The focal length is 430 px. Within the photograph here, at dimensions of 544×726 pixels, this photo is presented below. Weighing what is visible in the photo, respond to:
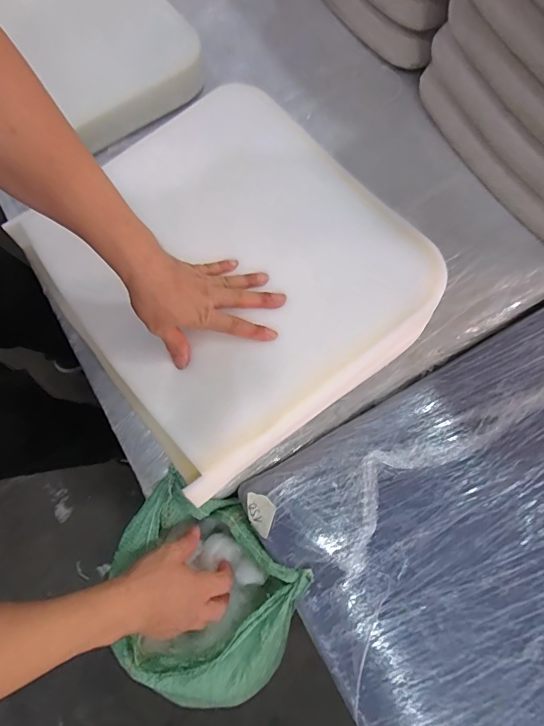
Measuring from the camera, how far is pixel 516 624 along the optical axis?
0.51 meters

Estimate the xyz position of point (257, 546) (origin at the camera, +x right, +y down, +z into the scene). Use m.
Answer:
(-0.019, 0.241, 0.557)

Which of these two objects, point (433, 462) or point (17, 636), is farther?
point (433, 462)

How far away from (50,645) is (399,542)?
0.39 metres

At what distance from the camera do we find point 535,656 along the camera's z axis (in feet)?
1.63

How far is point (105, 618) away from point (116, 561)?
0.411 feet

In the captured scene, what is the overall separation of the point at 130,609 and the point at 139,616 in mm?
12

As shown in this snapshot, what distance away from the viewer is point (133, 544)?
550 mm

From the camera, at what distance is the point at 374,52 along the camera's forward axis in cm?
80.9

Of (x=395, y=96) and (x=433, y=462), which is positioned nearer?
(x=433, y=462)

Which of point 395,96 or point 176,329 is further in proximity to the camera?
point 395,96

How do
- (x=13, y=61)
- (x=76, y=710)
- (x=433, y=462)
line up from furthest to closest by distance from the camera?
(x=76, y=710) > (x=433, y=462) > (x=13, y=61)

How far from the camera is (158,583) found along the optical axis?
46.2 cm

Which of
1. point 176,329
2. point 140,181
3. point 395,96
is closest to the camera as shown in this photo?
point 176,329

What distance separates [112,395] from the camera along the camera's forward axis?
24.78 inches

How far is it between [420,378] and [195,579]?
40.4cm

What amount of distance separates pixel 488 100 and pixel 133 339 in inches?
23.86

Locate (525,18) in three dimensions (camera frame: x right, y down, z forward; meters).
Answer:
(0.301, -0.408, 0.520)

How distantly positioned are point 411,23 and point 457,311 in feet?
1.62

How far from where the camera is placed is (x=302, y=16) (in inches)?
34.82

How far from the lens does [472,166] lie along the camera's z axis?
28.37 inches

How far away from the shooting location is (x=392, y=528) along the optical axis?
54.0 centimetres

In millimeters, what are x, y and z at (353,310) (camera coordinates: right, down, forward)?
(103, -65, 542)
